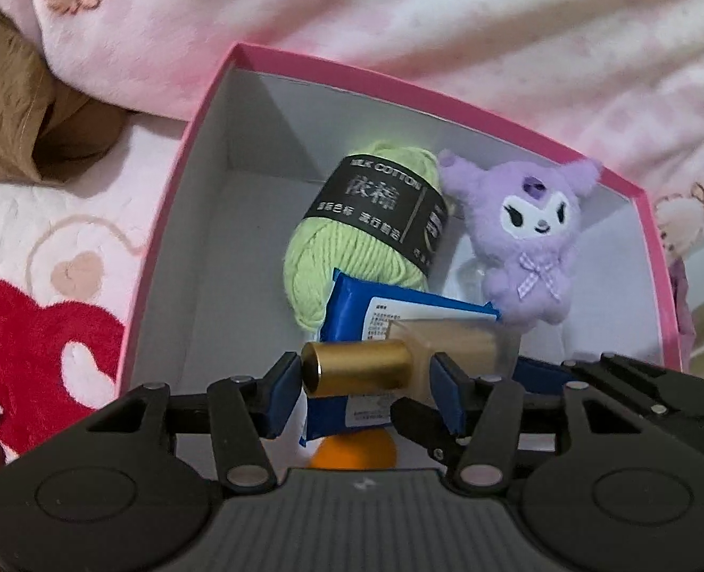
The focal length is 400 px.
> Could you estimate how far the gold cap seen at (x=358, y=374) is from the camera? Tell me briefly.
The z-distance from the camera to the gold cap seen at (x=358, y=374) is 15.3 centimetres.
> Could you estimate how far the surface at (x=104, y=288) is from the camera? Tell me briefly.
The z-distance from the camera to the surface at (x=104, y=288) is 19.9 centimetres.
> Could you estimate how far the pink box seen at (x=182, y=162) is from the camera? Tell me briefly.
The z-distance from the camera to the pink box seen at (x=182, y=162) is 13.3 centimetres.
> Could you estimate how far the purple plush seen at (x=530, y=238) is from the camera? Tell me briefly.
The z-distance from the camera to the purple plush seen at (x=530, y=238) is 20.0 centimetres.
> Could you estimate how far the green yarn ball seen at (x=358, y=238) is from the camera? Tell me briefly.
The z-distance from the camera to the green yarn ball seen at (x=358, y=238) is 18.5 centimetres.
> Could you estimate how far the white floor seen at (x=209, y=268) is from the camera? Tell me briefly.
The z-distance from the camera to the white floor seen at (x=209, y=268) is 22.4 centimetres.
